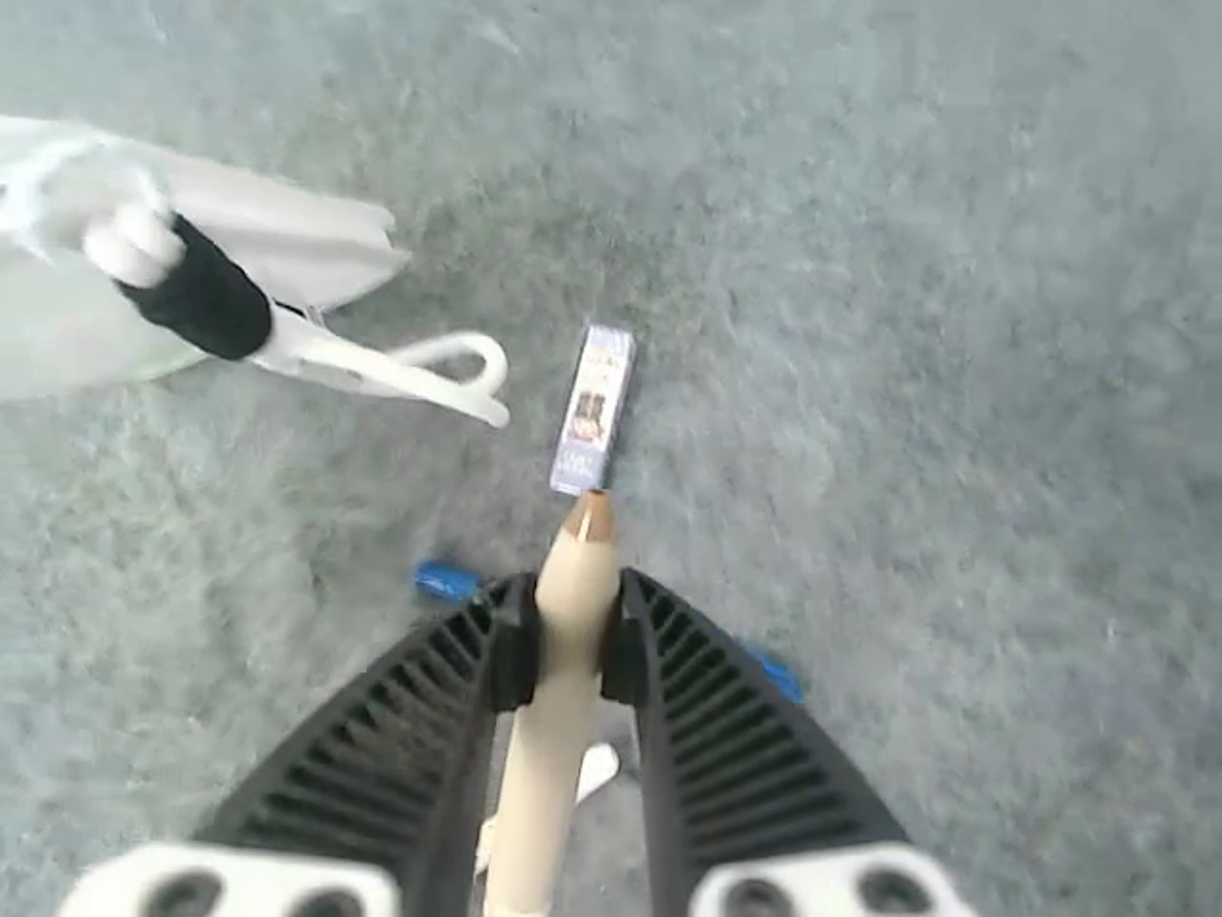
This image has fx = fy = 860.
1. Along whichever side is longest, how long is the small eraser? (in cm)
6.3 centimetres
